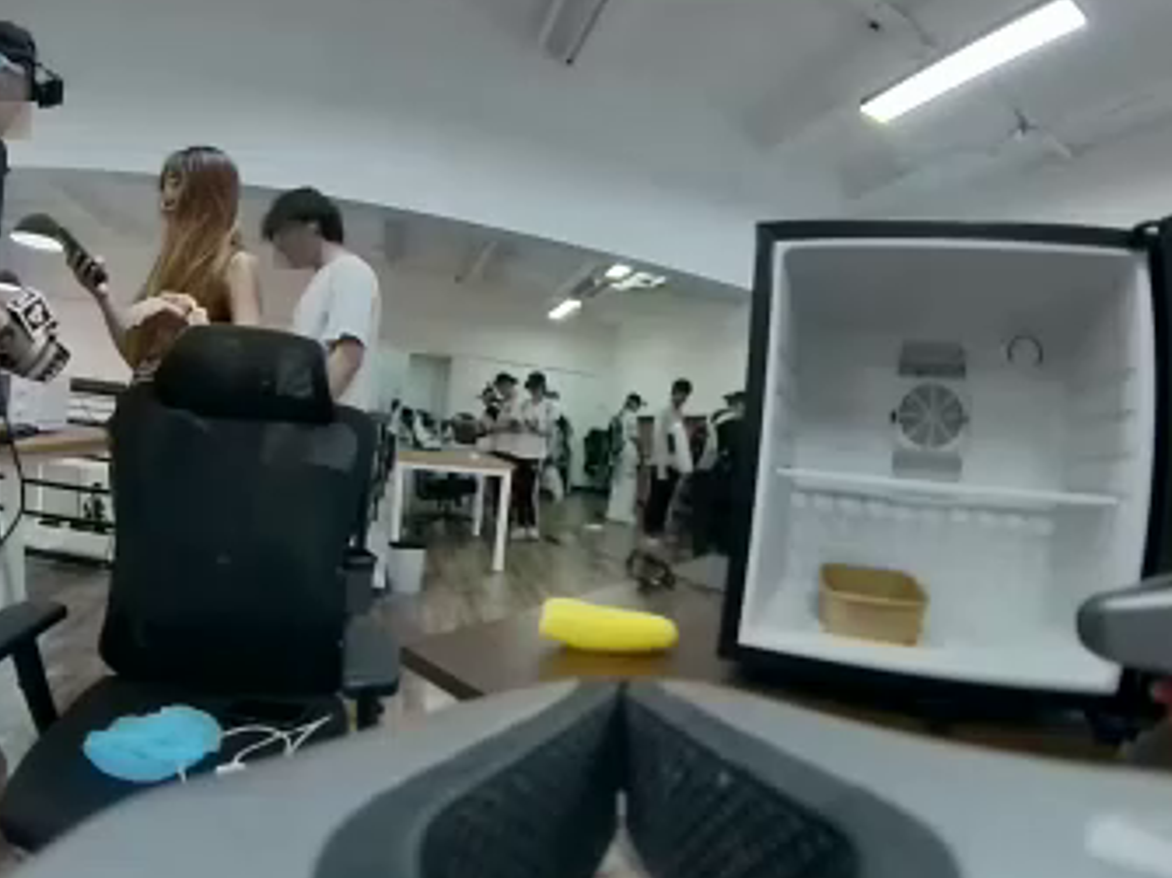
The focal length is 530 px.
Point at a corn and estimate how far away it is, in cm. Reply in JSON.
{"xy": [603, 631], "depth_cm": 57.2}
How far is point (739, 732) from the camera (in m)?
0.081
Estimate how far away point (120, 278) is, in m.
3.399
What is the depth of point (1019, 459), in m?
0.575
